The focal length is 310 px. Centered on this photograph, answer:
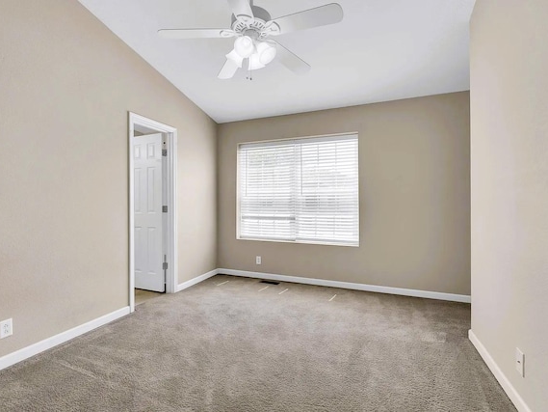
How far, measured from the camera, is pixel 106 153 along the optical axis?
10.3 feet

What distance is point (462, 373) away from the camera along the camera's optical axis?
2.24 m

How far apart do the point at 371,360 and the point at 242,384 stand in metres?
1.02

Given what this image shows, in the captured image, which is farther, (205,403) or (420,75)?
(420,75)

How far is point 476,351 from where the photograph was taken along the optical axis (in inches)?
100

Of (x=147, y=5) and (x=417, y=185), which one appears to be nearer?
(x=147, y=5)

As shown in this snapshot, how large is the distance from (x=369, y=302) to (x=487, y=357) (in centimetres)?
152

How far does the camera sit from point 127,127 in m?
3.37

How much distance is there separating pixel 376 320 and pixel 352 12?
2.90 meters

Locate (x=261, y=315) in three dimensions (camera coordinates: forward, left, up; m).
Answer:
(3.36, 0.14, -1.18)

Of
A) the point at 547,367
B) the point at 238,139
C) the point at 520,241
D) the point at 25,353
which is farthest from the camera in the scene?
the point at 238,139

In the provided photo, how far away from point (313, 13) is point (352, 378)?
2385mm

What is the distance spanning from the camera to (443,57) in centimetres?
324

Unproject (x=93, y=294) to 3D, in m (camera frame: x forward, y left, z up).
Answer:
(3.01, 1.76, -0.86)

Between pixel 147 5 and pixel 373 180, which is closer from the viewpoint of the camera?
pixel 147 5

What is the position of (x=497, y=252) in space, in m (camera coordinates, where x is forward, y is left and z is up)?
(2.18, -1.52, -0.32)

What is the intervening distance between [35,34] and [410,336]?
4.09 metres

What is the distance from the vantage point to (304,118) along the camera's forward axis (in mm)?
4592

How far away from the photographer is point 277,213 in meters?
4.87

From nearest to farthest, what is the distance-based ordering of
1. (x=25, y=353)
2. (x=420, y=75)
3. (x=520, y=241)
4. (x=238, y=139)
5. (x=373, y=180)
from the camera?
1. (x=520, y=241)
2. (x=25, y=353)
3. (x=420, y=75)
4. (x=373, y=180)
5. (x=238, y=139)

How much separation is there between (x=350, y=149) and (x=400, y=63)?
1276 mm

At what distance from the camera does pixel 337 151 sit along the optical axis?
14.6 ft

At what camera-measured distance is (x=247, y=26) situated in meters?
2.08
